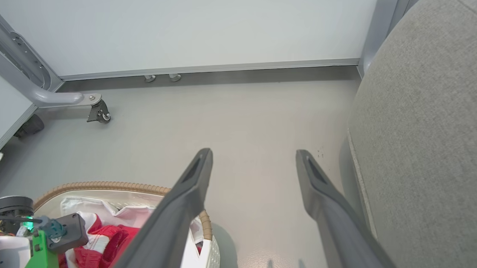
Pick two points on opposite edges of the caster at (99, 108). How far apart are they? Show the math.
Physical size ≈ 6.0 cm
Endpoints: (98, 121), (100, 100)
Size in the image = √((100 − 98)² + (121 − 100)²) = 21 px
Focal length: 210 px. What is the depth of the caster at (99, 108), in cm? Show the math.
Depth = focal length × physical size / size in the image = 210 × 6.0 / 21 = 60.0 cm
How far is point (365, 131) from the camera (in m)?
0.281
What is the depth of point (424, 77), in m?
0.180
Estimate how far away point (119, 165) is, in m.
0.519
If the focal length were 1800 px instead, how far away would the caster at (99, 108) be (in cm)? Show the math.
Depth = focal length × physical size / size in the image = 1800 × 6.0 / 21 = 514.3 cm
